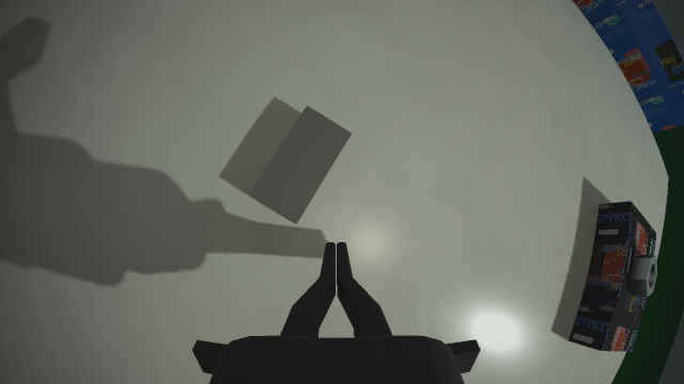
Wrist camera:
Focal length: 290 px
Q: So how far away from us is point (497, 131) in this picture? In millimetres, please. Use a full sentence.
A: Judging by eye, point (497, 131) is 196 millimetres from the camera.
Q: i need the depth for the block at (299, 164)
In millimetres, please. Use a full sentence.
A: In this image, the depth of the block at (299, 164) is roughly 146 millimetres.
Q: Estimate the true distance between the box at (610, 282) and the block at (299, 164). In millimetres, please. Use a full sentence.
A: A straight line from the box at (610, 282) to the block at (299, 164) would be 292 millimetres long.
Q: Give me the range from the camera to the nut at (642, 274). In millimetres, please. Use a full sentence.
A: The range from the camera to the nut at (642, 274) is 160 millimetres.
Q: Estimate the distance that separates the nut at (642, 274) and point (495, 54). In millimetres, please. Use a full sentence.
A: Going straight from the nut at (642, 274) to point (495, 54) covers 253 millimetres.
